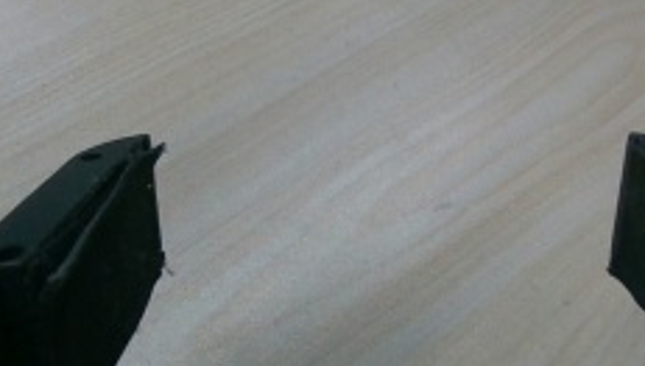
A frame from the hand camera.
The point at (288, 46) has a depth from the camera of 174 millimeters.
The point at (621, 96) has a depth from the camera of 169 millimeters.
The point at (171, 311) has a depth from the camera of 137 millimeters.
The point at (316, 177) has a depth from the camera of 154 millimeters.
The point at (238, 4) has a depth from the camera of 181 millimeters.
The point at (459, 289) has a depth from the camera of 141 millimeters.
